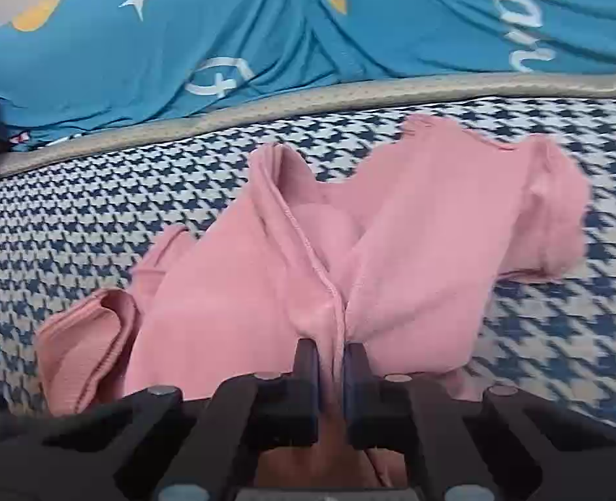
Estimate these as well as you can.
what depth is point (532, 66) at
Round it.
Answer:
Point (532, 66) sits about 0.33 m away.
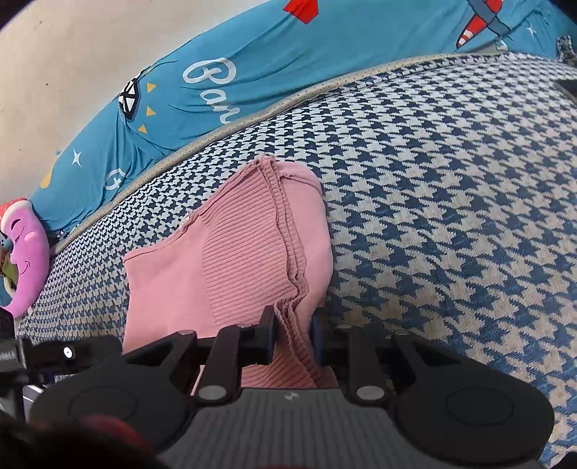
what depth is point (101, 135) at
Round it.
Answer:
Point (101, 135) sits about 0.39 m away.
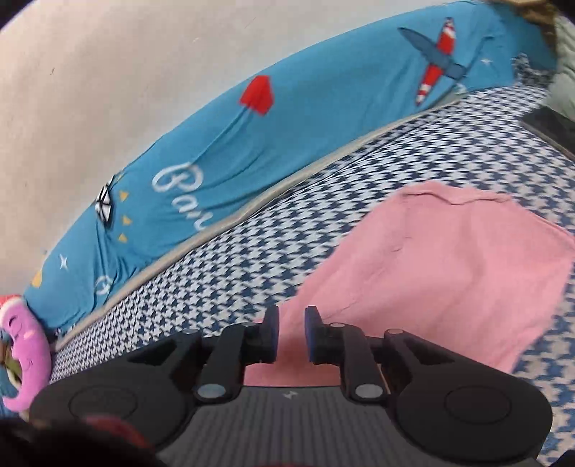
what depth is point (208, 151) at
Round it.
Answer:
Point (208, 151) sits about 0.36 m away.
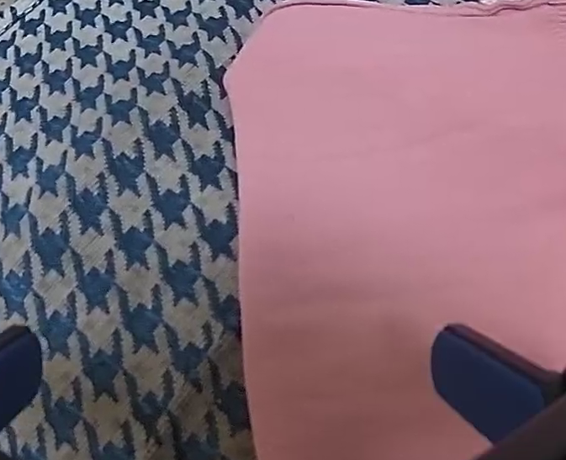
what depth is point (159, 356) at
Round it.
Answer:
Point (159, 356) sits about 0.20 m away.
